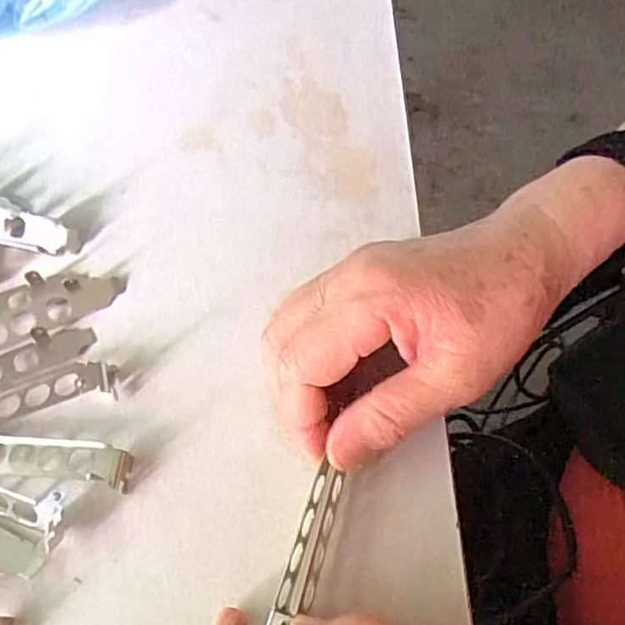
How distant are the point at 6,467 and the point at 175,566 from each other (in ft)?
0.32

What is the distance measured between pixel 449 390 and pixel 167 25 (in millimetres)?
325

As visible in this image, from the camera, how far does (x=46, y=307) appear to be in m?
0.34

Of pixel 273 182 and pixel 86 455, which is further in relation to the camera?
pixel 273 182

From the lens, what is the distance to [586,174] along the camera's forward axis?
0.921 ft

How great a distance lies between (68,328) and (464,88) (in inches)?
47.09

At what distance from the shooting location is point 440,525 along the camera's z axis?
0.28 metres

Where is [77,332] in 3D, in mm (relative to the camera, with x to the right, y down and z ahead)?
(-124, 12, 335)

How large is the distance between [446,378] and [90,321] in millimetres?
195

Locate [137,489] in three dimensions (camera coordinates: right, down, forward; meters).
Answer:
(-0.084, 0.085, 0.295)

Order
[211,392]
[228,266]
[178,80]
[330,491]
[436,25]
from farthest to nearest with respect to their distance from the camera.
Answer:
1. [436,25]
2. [178,80]
3. [228,266]
4. [211,392]
5. [330,491]

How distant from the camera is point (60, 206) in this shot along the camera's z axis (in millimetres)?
377

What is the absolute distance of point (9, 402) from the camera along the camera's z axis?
1.022 feet

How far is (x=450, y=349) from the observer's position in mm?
252

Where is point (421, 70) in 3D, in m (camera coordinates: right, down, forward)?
(0.225, -0.495, 1.363)

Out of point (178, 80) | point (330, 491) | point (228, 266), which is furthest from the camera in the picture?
point (178, 80)

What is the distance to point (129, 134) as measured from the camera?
39.7 centimetres

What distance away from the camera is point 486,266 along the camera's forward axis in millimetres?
256

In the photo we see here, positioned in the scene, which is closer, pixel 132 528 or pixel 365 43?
pixel 132 528

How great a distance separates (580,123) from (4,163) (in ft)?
4.07

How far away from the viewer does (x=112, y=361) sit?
32.7cm

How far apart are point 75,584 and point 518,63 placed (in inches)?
56.98

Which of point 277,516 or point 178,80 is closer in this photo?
point 277,516
